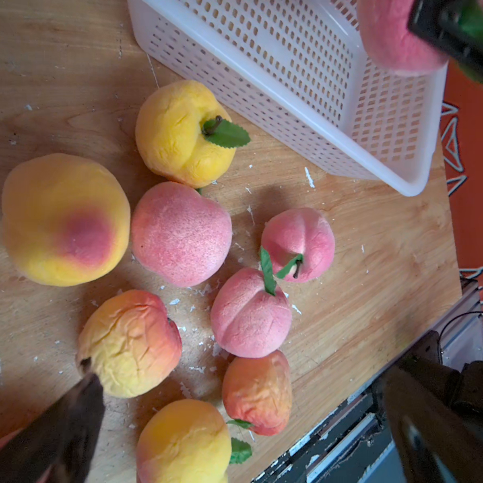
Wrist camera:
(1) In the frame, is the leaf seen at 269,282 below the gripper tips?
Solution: No
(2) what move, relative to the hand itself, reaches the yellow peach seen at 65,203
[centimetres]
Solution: 9.5 cm to the left; 3.4 cm up; 8.0 cm forward
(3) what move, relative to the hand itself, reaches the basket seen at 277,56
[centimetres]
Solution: 5.0 cm to the right; 11.8 cm up; 30.7 cm forward
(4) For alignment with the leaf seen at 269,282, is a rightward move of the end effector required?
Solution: Yes
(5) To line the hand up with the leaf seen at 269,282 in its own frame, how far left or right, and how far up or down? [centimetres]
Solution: 3.1 cm to the right; 5.7 cm down
